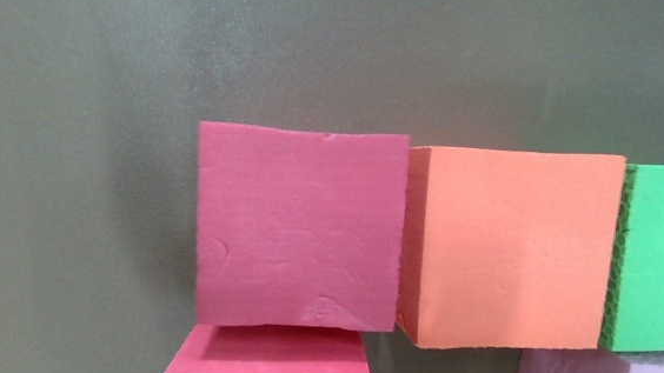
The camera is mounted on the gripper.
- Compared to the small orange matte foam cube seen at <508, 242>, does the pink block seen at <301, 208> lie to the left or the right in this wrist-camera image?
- Left
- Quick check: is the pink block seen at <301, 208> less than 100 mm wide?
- Yes
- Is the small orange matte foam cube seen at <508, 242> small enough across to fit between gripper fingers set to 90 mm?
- Yes
